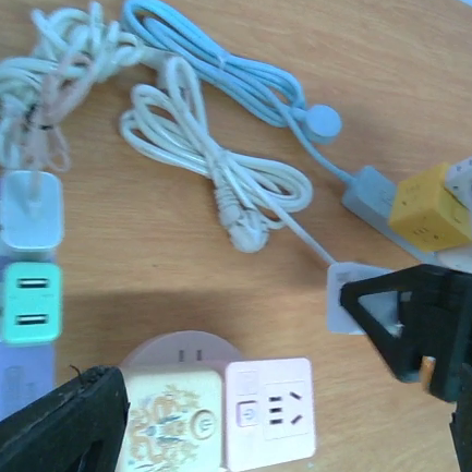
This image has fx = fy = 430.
<question>Excluding the object nearer the left edge of the view, which one remains, the yellow cube adapter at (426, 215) or the white charger plug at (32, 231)?</question>
<answer>the yellow cube adapter</answer>
<question>Looking at a see-through print of this image from behind, is the white charger plug to the right or left of the yellow cube adapter?</question>
<answer>right</answer>
<question>If a photographer sorted just the white charger plug and the yellow cube adapter into near and far layers, would the yellow cube adapter go in the foreground or the background?</question>
<answer>the background</answer>
